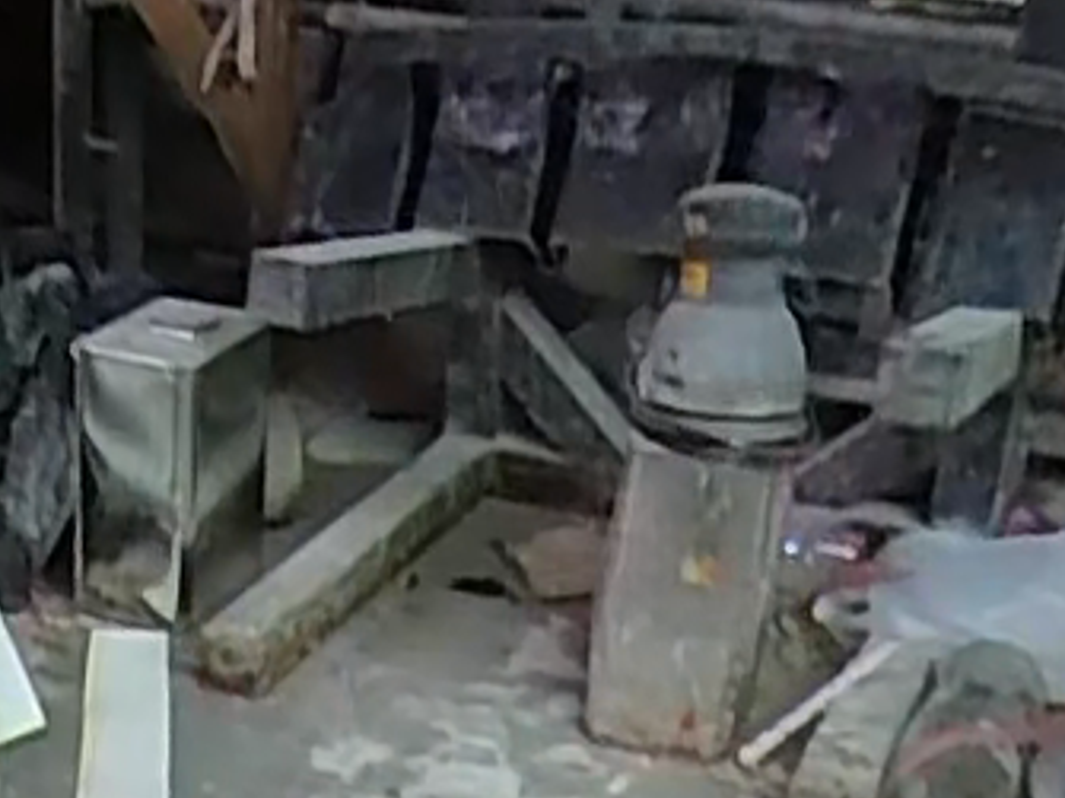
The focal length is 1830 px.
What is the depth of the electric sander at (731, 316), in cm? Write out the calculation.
Endpoints: (724, 182), (724, 446)
Real size ≈ 17.9 cm
Size in pixels = 446 - 182 = 264 px
Distance from the camera = focal length · real size / size in pixels = 1830 · 17.9 / 264 = 124.1 cm
